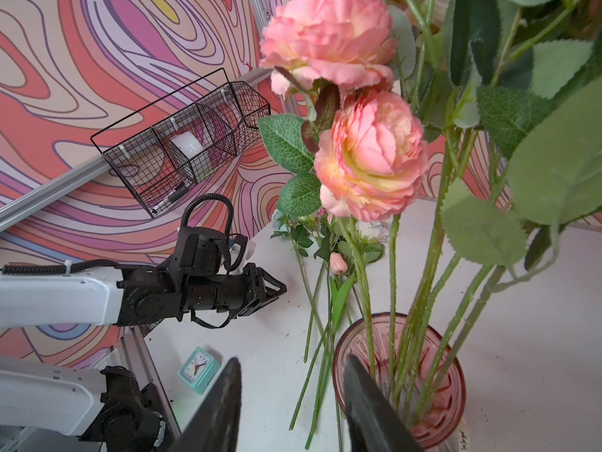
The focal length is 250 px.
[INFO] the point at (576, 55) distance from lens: 12.5 cm
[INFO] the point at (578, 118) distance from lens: 9.4 cm
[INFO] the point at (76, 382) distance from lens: 33.3 cm
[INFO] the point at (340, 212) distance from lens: 17.3 cm
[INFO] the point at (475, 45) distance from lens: 13.2 cm
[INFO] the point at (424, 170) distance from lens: 15.2 cm
